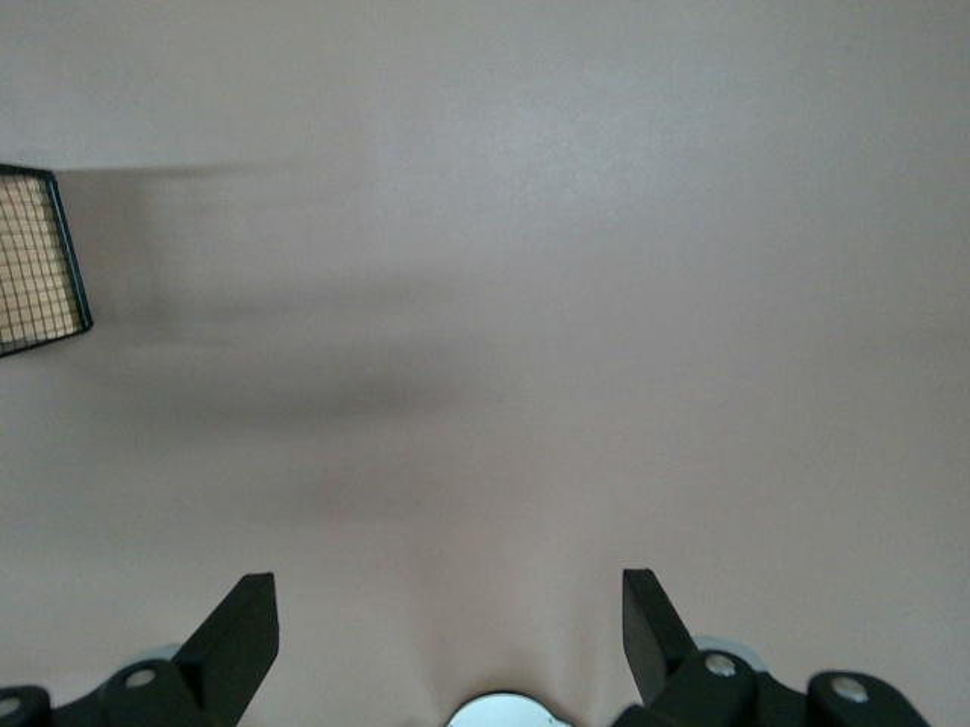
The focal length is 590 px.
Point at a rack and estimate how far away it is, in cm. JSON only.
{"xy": [32, 258], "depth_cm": 56.9}
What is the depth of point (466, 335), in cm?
61.9
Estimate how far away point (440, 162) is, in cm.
57.4
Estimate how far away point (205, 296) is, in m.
0.60
